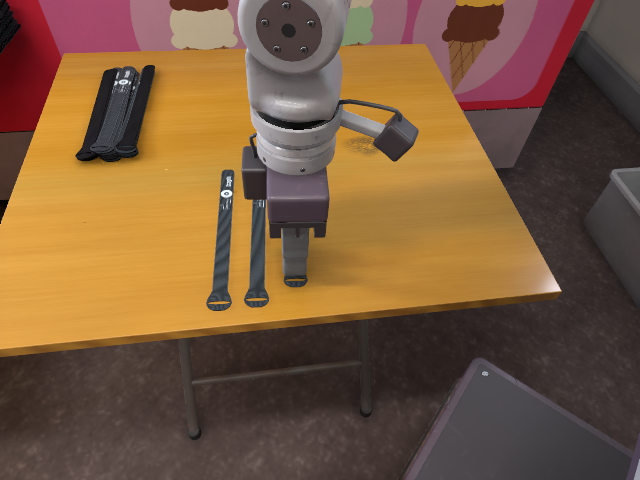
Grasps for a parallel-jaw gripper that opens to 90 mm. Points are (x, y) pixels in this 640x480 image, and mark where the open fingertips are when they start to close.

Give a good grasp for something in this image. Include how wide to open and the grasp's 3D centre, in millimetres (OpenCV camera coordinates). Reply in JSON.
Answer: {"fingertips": [[84, 117], [152, 110]], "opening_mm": 90, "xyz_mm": [-279, -175, 652]}

